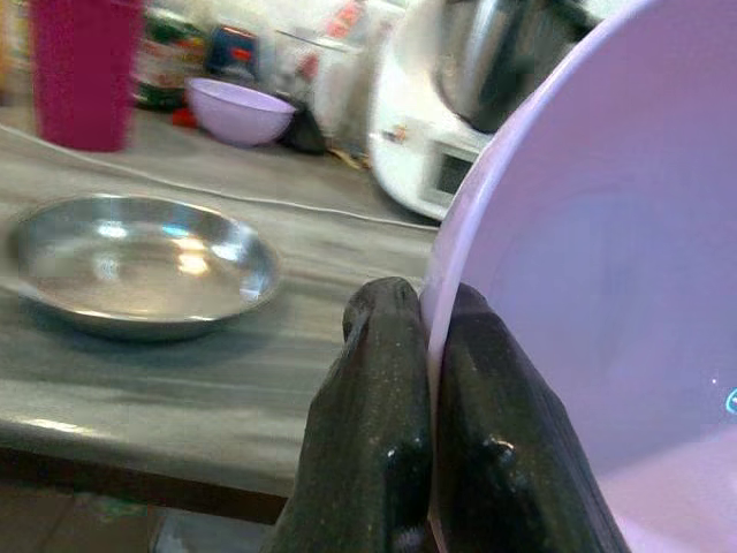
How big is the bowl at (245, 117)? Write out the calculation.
True span ≈ 13.1 cm
Opposite edges: (189, 101), (285, 129)
Span in the image = √((285 − 189)² + (129 − 101)²) = 100 px
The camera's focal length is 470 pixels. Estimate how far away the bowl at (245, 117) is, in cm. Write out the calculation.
Distance from the camera = focal length × true span ÷ span in the image = 470 × 13.1 ÷ 100 = 61.6 cm
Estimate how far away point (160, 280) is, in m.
0.310
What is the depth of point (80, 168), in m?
0.436
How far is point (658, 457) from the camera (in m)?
0.137
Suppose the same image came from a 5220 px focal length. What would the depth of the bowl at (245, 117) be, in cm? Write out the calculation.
Distance from the camera = focal length × true span ÷ span in the image = 5220 × 13.1 ÷ 100 = 683.8 cm
